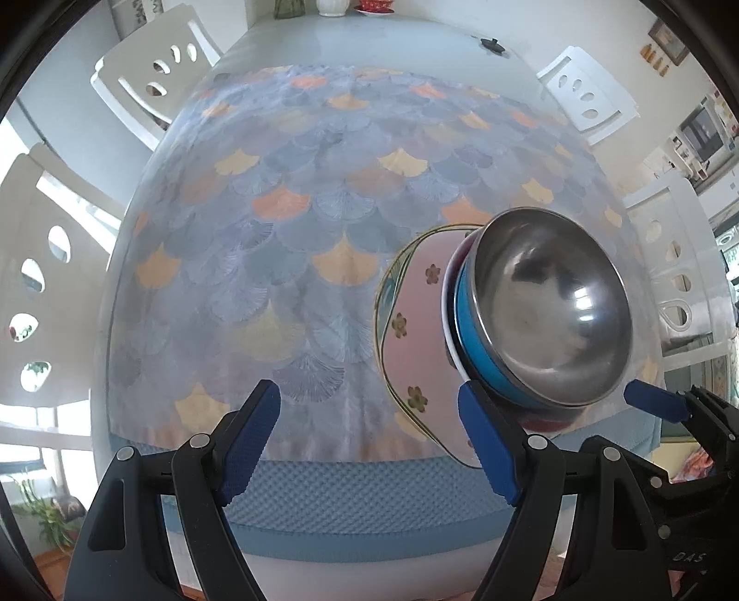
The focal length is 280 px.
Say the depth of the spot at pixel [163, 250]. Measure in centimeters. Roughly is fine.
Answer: 23cm
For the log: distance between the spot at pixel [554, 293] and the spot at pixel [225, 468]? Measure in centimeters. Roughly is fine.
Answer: 19cm
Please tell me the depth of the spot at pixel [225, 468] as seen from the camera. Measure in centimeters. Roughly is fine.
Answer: 6cm
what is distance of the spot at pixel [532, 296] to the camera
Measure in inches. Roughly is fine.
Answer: 6in
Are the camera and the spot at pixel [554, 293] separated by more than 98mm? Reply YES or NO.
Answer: YES
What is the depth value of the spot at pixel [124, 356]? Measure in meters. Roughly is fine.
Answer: 0.20m
